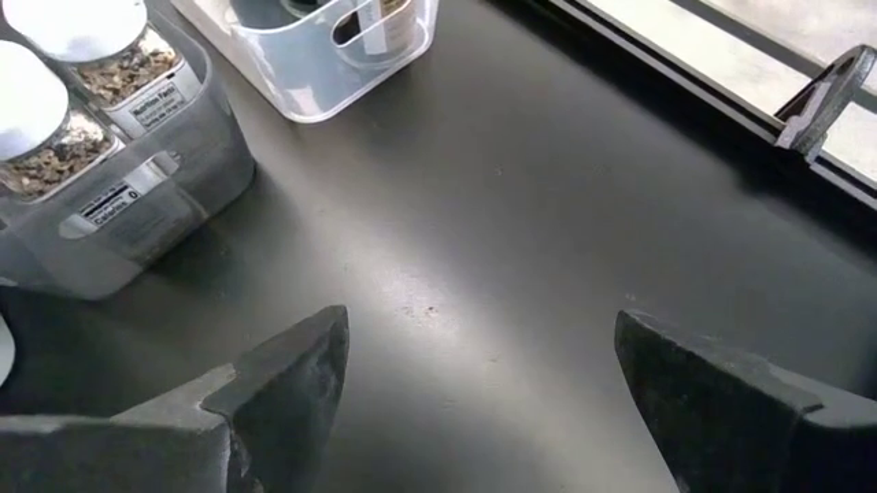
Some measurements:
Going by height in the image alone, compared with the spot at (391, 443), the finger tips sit higher.
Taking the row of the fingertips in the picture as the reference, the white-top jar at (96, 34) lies above it.
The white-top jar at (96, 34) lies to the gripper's left.
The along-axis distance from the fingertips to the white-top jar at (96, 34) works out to 96 millimeters.
